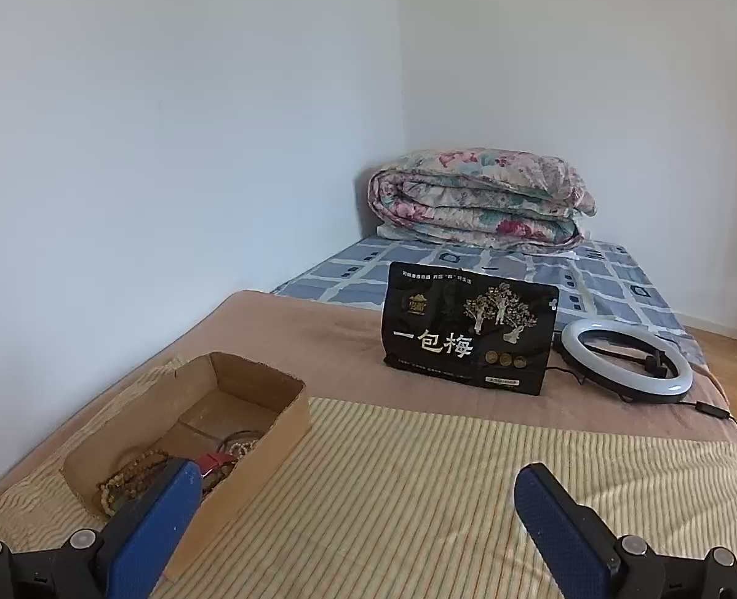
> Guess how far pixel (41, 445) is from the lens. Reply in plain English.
About 14 in.
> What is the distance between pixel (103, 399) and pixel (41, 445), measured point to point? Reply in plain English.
~5 in
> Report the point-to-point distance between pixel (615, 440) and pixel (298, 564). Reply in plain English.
The distance is about 15 in.
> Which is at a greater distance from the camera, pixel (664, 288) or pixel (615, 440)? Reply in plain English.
Pixel (664, 288) is further.
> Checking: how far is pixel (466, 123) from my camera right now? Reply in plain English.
It's 59 in away.
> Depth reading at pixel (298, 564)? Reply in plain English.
Approximately 10 in.
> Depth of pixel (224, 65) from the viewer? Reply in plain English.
It's 25 in away.
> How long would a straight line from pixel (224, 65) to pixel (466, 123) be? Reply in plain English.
Best guess: 45 in.
